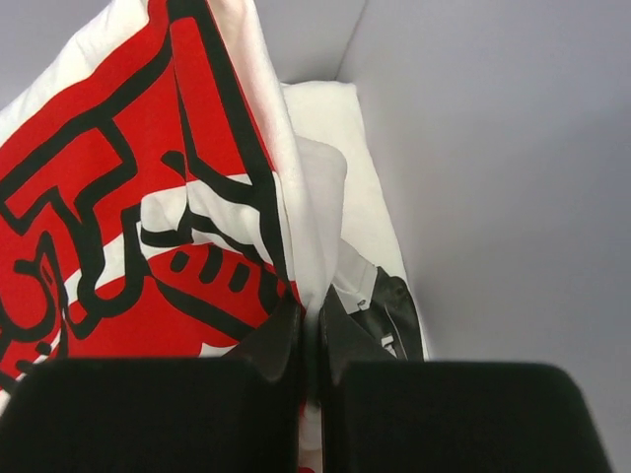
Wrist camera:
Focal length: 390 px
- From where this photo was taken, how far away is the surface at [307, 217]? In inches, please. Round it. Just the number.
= 4
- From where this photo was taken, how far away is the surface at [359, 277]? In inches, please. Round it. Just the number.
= 10
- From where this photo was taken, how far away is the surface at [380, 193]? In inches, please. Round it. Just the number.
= 11
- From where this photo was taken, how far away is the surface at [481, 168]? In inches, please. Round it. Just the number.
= 6
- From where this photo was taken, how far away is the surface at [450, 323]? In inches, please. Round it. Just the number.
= 8
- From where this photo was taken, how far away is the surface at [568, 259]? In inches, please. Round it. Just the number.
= 5
